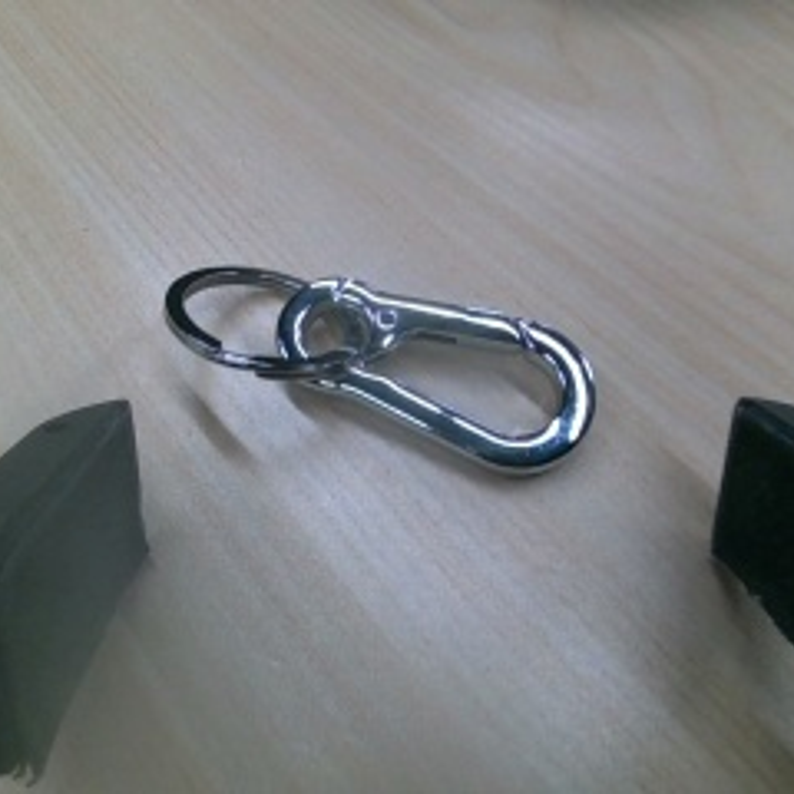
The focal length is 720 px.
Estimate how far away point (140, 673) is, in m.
0.094
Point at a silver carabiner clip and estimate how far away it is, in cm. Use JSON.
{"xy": [385, 319], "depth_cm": 11.5}
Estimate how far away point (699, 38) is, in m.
0.155
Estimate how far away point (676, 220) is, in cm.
13.1
